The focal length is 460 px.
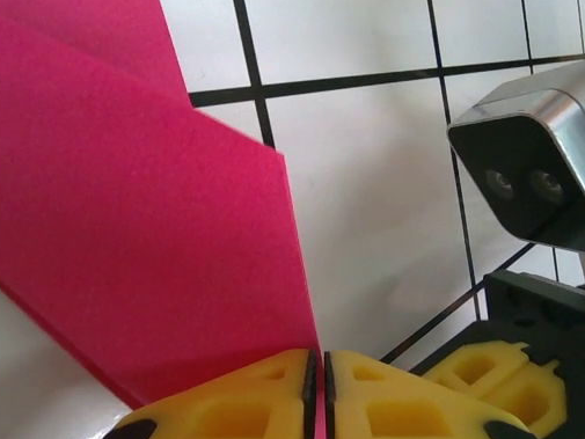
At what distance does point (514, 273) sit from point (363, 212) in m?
0.057

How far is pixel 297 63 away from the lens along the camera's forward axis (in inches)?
5.52

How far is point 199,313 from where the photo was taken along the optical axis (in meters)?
0.088

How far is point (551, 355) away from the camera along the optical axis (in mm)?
112

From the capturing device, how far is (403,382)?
0.247 ft

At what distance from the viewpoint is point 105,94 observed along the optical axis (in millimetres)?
83

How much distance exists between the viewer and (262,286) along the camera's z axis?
0.291ft

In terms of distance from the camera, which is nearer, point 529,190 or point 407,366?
point 529,190

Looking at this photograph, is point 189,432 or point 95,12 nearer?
point 189,432

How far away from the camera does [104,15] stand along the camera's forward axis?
9.7 cm

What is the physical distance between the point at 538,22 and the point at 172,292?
10.98 inches

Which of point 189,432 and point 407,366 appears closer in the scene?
point 189,432

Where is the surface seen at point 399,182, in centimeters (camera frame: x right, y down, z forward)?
(4.1, -1.4, 17.4)

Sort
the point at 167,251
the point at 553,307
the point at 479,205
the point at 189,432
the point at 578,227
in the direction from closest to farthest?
the point at 189,432
the point at 167,251
the point at 578,227
the point at 553,307
the point at 479,205

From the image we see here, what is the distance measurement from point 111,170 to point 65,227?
13mm

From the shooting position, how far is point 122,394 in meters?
0.094

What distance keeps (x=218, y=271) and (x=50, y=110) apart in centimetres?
4.1

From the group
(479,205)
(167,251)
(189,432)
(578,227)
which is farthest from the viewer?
(479,205)

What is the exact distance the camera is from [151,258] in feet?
0.284

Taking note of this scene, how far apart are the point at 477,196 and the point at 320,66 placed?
0.366 ft

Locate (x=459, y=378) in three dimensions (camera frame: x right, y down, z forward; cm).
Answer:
(4.5, 4.2, 12.2)

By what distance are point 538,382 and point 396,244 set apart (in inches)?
2.97

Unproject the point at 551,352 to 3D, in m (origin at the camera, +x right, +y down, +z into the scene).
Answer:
(0.065, 0.034, 0.113)
